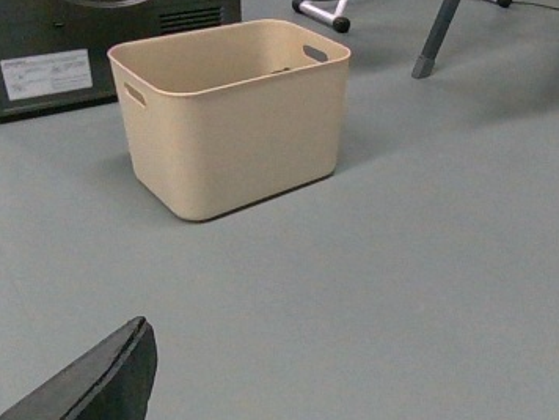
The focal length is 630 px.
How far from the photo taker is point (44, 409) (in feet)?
0.259

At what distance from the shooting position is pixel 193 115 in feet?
3.253

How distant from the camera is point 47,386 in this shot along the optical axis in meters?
0.085

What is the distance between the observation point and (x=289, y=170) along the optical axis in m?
1.153

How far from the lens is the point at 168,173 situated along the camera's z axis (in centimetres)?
105.9
